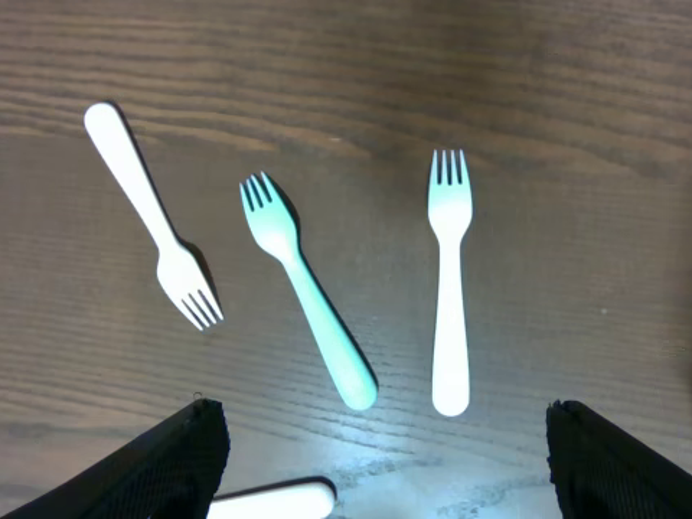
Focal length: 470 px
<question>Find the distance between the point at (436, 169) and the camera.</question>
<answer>0.282 meters or so.</answer>
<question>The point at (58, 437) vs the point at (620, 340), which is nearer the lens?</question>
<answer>Closer: the point at (620, 340)</answer>
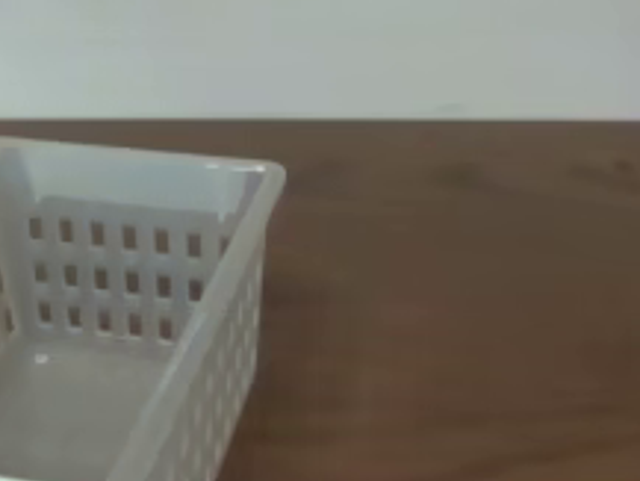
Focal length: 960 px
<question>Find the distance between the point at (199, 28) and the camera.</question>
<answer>0.590 meters or so.</answer>
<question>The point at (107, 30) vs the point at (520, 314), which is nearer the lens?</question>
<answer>Closer: the point at (520, 314)</answer>
